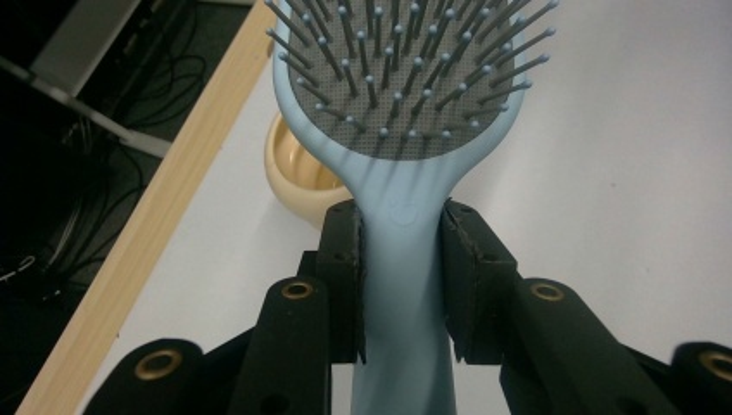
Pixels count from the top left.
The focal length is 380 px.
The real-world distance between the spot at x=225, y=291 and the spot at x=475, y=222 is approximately 11.1 inches.
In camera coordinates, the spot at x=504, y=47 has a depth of 3.4 inches.
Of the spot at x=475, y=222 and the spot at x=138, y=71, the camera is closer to the spot at x=475, y=222.
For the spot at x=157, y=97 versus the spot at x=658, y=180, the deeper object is the spot at x=157, y=97.
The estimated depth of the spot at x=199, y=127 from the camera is 17.2 inches.
